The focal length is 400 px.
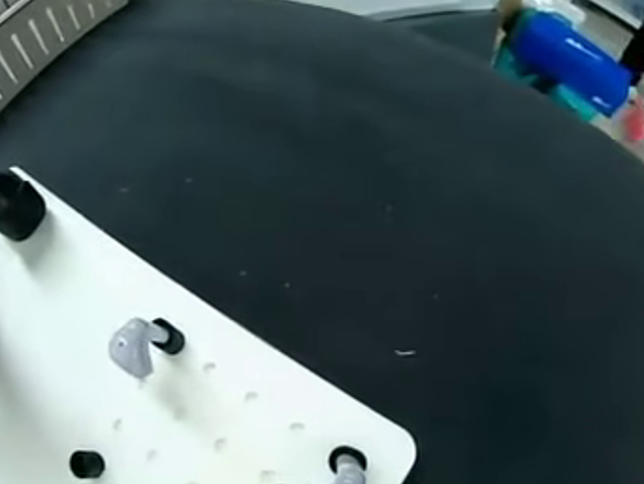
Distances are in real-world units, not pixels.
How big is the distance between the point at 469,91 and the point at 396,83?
0.045 metres

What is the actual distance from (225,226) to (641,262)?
8.31 inches

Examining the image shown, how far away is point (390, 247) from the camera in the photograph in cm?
16.8

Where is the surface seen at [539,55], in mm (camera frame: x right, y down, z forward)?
(563, -553, 893)

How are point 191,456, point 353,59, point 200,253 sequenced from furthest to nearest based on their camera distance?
point 353,59, point 200,253, point 191,456

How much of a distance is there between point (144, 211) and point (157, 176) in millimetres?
23

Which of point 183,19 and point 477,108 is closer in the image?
point 477,108

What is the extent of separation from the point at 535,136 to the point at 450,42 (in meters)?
0.441

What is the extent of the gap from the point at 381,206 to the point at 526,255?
70 millimetres

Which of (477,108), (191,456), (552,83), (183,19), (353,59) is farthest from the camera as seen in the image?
(552,83)

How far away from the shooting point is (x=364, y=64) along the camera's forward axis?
237 mm

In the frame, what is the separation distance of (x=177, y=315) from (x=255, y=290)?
33 millimetres

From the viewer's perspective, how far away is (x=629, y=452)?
0.378 ft

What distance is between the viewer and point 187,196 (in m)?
0.190

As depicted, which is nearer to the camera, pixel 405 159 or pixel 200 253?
pixel 200 253

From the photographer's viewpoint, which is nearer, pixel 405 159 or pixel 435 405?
pixel 435 405

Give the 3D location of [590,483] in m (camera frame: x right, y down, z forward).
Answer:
(0.110, 0.091, 0.111)

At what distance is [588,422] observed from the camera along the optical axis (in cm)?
12.4

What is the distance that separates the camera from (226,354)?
0.457 ft

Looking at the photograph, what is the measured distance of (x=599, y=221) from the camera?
0.174 metres

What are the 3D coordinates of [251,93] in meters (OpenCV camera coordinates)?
(-0.042, -0.092, 0.227)

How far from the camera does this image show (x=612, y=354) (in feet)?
0.454

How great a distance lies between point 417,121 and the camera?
0.682 feet
